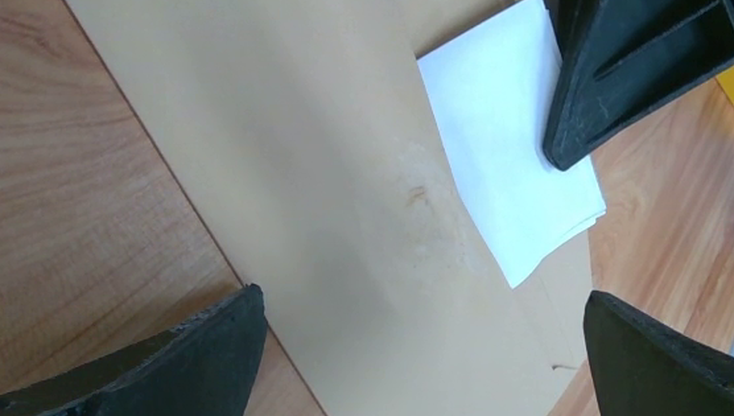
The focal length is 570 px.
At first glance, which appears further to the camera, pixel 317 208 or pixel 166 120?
pixel 317 208

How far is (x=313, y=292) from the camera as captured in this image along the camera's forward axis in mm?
168

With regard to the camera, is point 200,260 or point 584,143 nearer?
point 200,260

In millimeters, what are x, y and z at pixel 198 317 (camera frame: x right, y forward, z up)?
(-34, 121, -23)

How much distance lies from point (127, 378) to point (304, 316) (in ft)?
0.262

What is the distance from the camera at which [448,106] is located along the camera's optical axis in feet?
0.658

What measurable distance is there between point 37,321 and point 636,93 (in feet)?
0.671

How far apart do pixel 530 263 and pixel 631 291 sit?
0.097 m

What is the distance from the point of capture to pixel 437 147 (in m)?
0.199

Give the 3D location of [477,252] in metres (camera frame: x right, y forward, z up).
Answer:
(0.042, 0.212, -0.017)

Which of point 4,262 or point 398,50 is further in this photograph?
point 398,50

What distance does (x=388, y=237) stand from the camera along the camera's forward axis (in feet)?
0.609

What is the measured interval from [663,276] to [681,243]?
31 millimetres

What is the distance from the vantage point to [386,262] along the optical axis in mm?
184

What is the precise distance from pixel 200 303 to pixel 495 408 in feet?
0.420

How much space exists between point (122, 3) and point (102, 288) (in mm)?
65

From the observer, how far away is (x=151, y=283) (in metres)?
0.141

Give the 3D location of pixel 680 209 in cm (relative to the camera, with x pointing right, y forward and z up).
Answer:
(18.9, 32.6, -0.1)

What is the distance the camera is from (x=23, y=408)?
76 mm

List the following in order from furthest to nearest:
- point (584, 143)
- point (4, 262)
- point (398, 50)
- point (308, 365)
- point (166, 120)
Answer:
point (584, 143)
point (398, 50)
point (308, 365)
point (166, 120)
point (4, 262)

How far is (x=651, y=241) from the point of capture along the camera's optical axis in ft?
0.993

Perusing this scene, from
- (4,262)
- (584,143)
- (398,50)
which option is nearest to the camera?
(4,262)

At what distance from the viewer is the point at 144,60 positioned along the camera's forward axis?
142mm
